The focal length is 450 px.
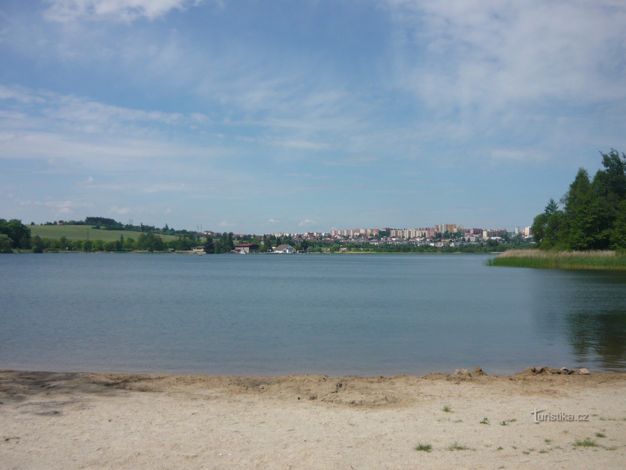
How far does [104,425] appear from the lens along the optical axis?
5.72 meters

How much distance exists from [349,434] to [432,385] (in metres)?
3.36

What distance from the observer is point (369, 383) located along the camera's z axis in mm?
8582

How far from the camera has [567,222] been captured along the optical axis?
6242 centimetres

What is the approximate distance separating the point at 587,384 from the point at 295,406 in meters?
5.71

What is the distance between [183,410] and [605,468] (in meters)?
5.25

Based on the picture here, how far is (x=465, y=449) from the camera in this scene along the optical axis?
5069 mm

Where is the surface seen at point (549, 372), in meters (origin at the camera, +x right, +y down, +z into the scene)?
(5.02, 2.93, 9.60)

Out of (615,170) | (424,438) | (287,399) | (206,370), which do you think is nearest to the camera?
(424,438)

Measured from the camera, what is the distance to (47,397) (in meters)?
7.02

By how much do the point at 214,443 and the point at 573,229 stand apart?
210ft

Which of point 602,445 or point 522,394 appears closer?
point 602,445

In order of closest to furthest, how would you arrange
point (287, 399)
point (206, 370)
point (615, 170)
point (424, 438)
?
point (424, 438) → point (287, 399) → point (206, 370) → point (615, 170)

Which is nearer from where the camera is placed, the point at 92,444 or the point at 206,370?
the point at 92,444

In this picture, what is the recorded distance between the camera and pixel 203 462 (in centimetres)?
462

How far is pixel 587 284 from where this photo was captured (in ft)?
110

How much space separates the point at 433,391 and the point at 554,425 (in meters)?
2.25

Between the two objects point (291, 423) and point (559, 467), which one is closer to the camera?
point (559, 467)

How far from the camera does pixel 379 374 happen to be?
1009cm

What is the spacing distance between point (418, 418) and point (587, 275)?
4355 centimetres

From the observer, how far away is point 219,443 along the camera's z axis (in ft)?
17.0

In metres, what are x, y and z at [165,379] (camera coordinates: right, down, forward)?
(-2.92, 2.87, 8.76)

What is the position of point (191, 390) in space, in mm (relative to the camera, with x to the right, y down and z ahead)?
(-2181, 2784, 7914)
